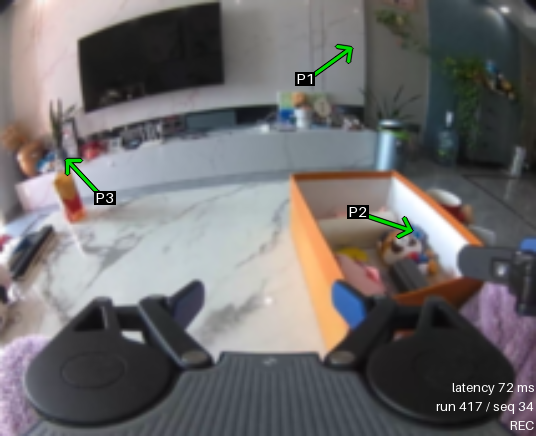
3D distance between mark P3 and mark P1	2.7 meters
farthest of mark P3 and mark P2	Mark P3
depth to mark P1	1.7 meters
